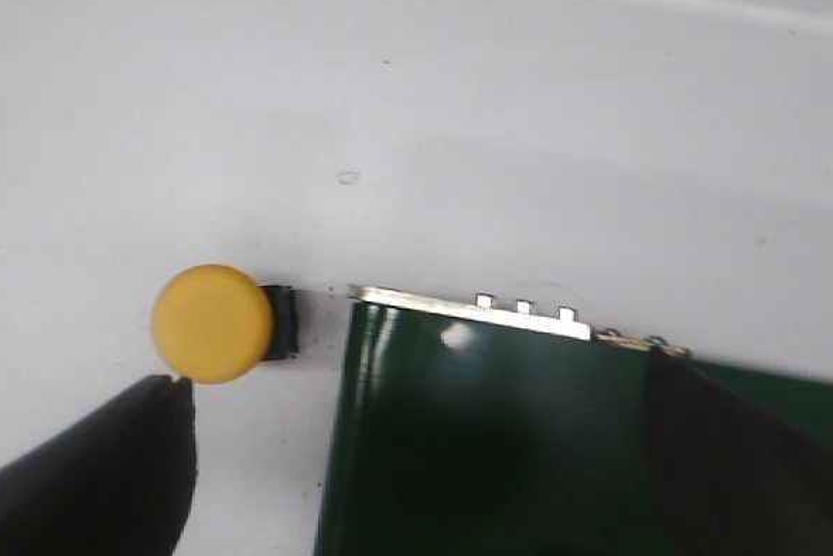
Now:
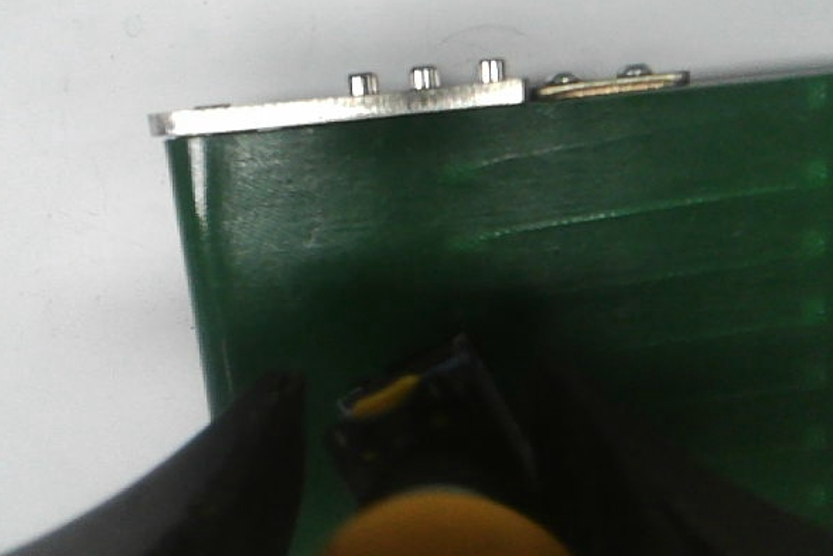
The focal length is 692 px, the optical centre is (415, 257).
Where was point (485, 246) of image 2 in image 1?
[542, 425]
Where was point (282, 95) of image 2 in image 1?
[401, 290]
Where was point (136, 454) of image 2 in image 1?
[201, 534]
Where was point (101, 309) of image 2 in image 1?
[219, 407]
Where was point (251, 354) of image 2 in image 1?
[366, 457]
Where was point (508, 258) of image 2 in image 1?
[555, 436]
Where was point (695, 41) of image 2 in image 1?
[690, 331]
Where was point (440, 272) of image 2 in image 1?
[508, 434]
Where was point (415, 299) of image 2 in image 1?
[487, 448]
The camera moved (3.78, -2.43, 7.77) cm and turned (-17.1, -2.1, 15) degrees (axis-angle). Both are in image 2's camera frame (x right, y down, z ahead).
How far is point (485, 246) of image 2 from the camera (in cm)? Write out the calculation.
Same point in image 1: (542, 425)
Lens distortion: small
With the camera's turn undone = (542, 425) rotated by (17.1, 2.1, -15) degrees = (578, 177)
Shift in x = 578 - 485 = 93 px
Pixels from centre = 578 - 415 = 163 px
Depth = (focal length × move right - pixels from centre × move ahead) / shift = (692 × 3.78 - 163 × 7.77) / 93 = (2615.76 - 1266.51) / 93 = 1349.25 / 93 = 14.5 cm
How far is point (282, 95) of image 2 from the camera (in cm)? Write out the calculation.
Same point in image 1: (401, 290)
Lens distortion: small
With the camera's turn undone = (401, 290) rotated by (17.1, 2.1, -15) degrees = (408, 81)
Shift in x = 408 - 282 = 126 px
Pixels from centre = 408 - 415 = -7 px
Depth = (focal length × move right - pixels from centre × move ahead) / shift = (692 × 3.78 - (-7) × 7.77) / 126 = (2615.76 - (-54.39)) / 126 = 2670.15 / 126 = 21.2 cm
